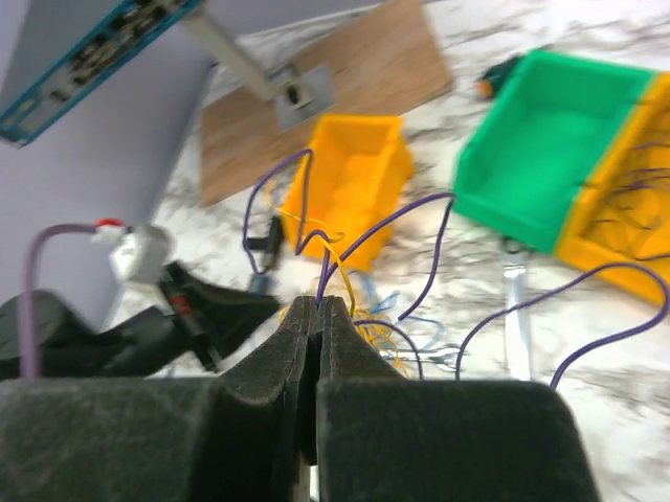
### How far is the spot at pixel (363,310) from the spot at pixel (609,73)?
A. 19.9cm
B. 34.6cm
B.

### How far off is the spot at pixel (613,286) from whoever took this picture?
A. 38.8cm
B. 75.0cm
A.

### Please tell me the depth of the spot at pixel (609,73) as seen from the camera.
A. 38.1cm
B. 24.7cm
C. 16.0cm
A.

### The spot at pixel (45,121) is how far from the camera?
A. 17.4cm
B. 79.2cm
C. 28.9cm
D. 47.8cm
D.

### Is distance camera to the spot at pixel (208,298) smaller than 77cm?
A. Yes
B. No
A.

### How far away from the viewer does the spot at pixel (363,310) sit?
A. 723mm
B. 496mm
B.

